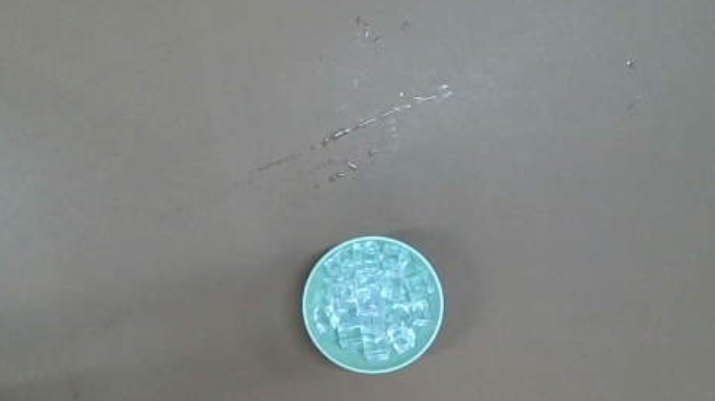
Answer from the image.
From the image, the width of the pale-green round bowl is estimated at 0.13 metres.
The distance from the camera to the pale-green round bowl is 0.59 metres.
